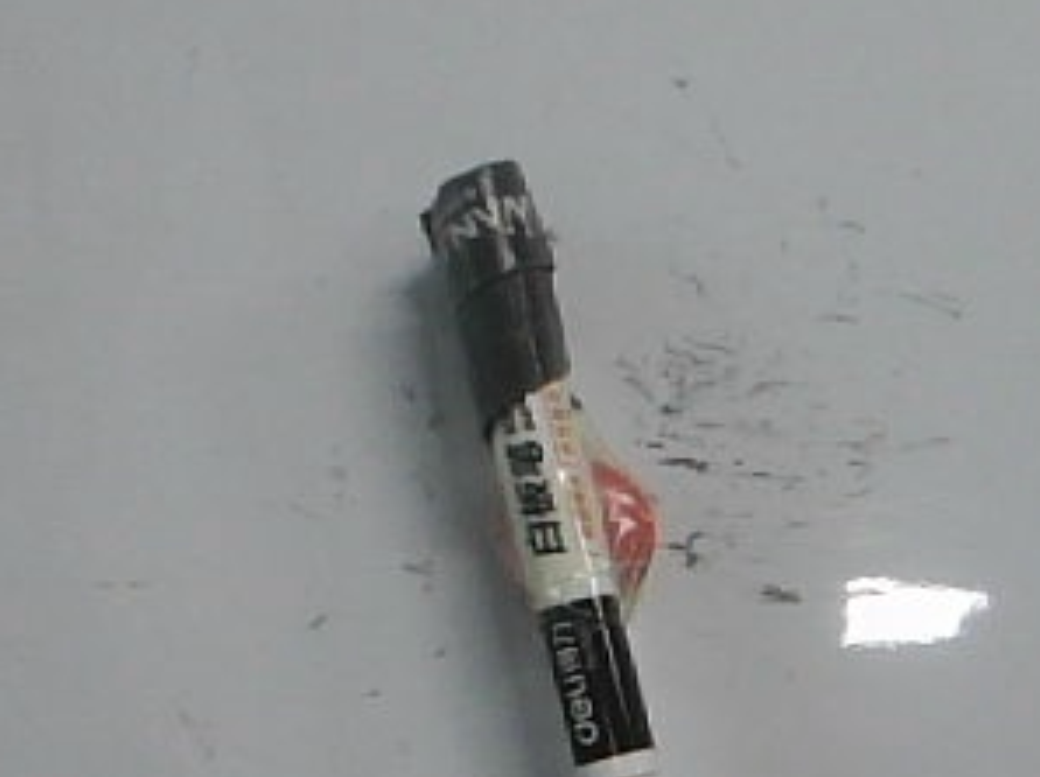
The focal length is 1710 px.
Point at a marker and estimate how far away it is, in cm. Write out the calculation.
Location: (481, 225)
Edges: (514, 540), (602, 516)
Size in pixels = √((602 - 514)² + (540 - 516)²) = 91 px
Real size ≈ 1.6 cm
Distance = focal length · real size / size in pixels = 1710 · 1.6 / 91 = 30.1 cm
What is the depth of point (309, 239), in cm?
33.0
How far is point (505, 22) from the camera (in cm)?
33.3
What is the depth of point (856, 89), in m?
0.333
